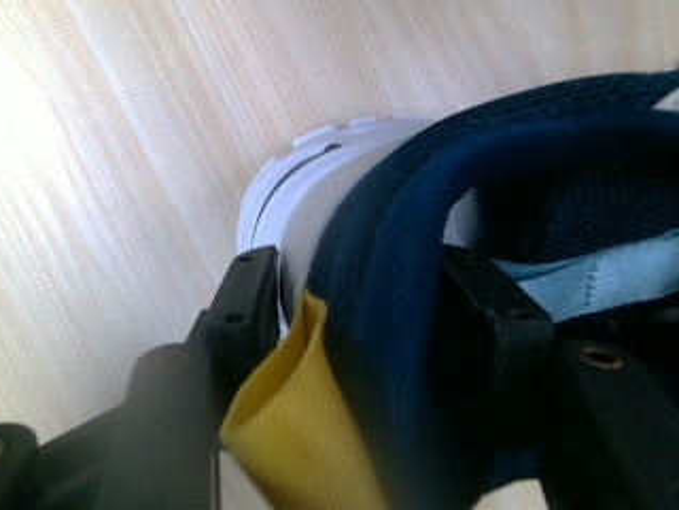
From the camera's viewpoint, the closer of point (616, 292) and point (126, 345) is point (616, 292).
From the camera's viewpoint, the closer of point (510, 239) and point (64, 115) is point (510, 239).
From the camera's viewpoint, the closer of point (122, 143) and point (667, 266) is point (667, 266).
The distance between the lens and point (228, 294) is 8 centimeters.
Between point (510, 239) and point (64, 115), the distance is 15 centimeters.
Measured in 3D, the distance from point (616, 292) to point (667, 266) is 1 centimeter.
Going straight from point (122, 143) to point (126, 345) covers 7 centimeters.
